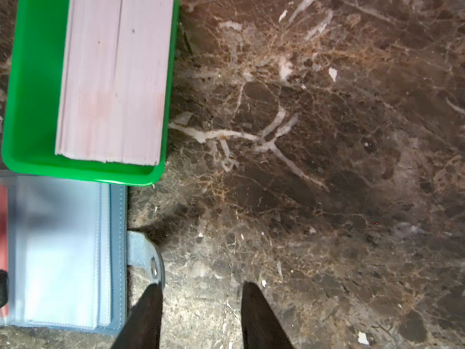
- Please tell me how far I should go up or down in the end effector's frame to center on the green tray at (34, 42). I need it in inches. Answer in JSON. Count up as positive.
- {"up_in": 3.1}
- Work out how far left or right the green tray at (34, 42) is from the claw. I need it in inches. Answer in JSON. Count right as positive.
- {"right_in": -4.0}
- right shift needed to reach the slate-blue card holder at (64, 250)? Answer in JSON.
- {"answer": false}
